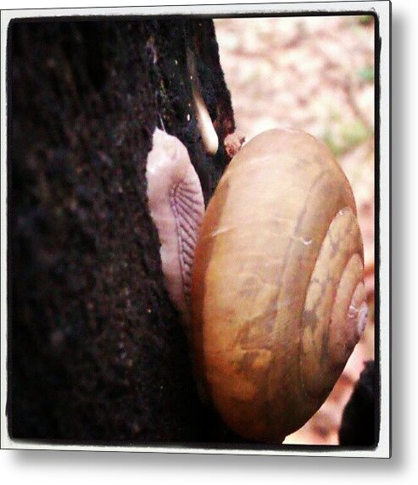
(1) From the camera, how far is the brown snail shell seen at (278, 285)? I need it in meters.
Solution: It's 0.117 meters away.
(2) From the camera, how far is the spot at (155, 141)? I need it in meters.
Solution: It's 0.121 meters away.
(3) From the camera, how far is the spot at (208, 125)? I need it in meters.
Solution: It's 0.123 meters away.
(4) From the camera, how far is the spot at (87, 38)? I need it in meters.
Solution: It's 0.120 meters away.
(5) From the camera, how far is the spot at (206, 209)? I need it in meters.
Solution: It's 0.120 meters away.
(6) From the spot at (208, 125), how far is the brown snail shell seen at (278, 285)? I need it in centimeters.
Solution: Somewhere around 1.8 centimeters.
